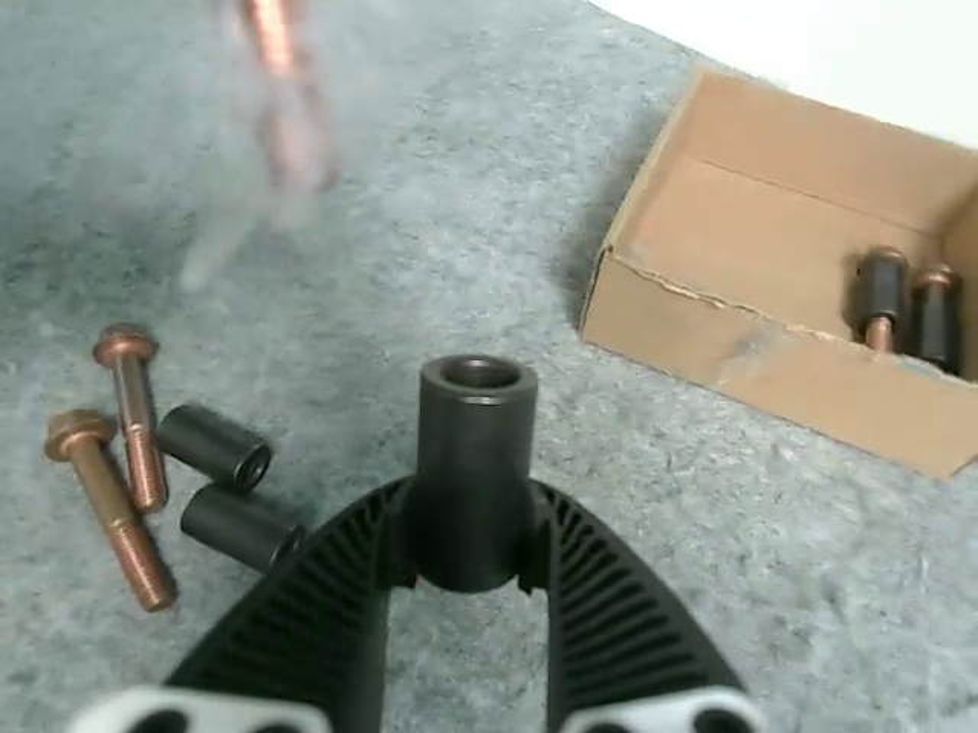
(1) For my lab report, what is the width of the black sleeve in millimeters?
Solution: 17 millimeters
(2) Estimate the actual length of the black sleeve. Use millimeters.
Solution: 36 millimeters
